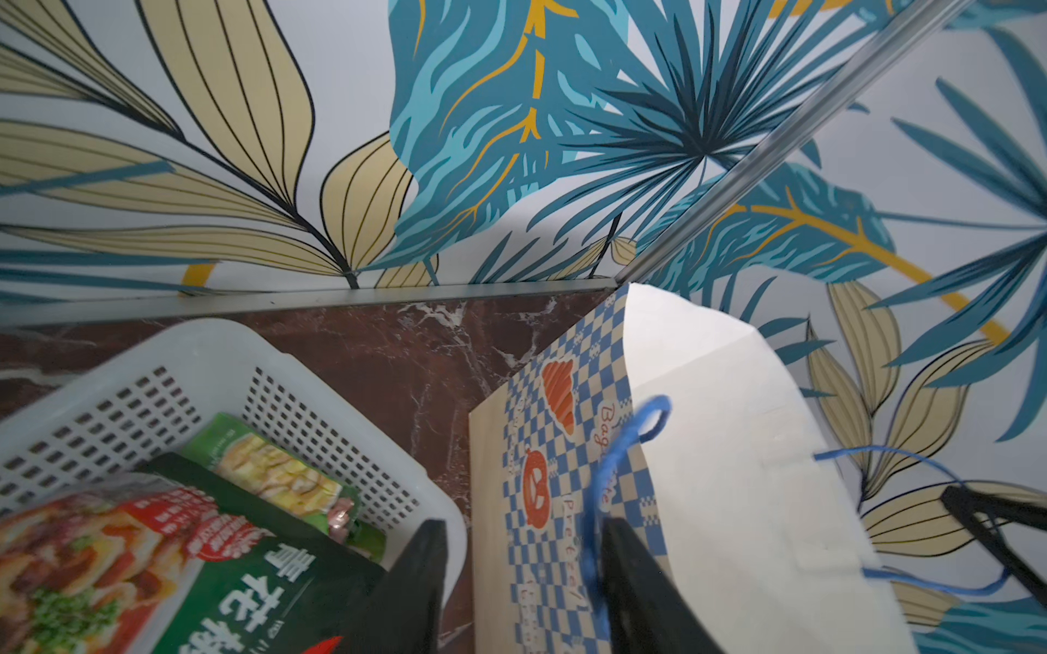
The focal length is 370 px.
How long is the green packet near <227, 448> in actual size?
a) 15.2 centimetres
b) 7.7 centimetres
a
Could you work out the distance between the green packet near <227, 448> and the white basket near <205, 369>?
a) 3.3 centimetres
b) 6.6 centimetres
b
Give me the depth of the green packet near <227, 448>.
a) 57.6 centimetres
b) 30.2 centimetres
b
